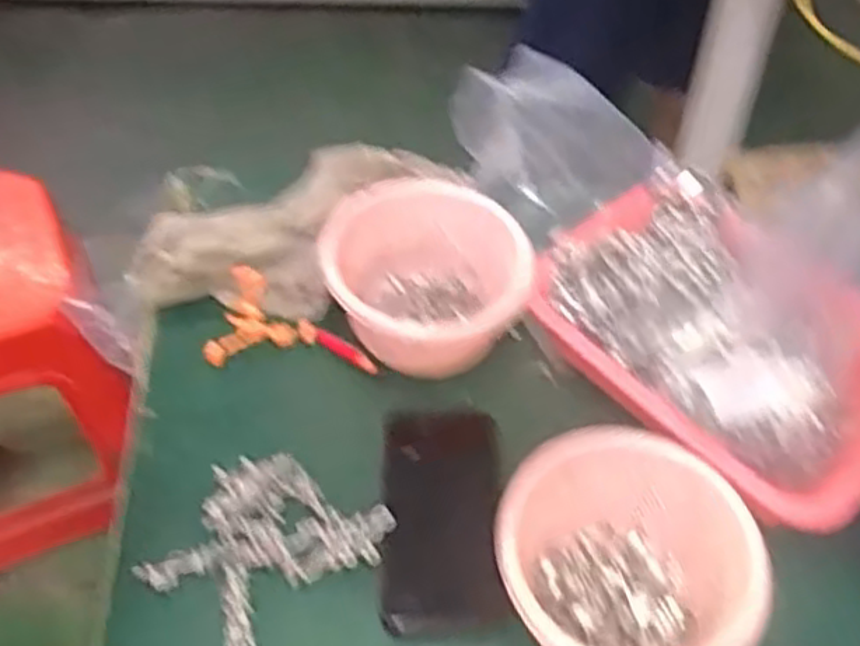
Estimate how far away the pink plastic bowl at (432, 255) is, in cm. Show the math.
Edges: (318, 265), (534, 265)
Real size ≈ 16.6 cm
Size in pixels = 534 - 318 = 216 px
Focal length ≈ 900 px
Depth = focal length · real size / size in pixels = 900 · 16.6 / 216 = 69.2 cm
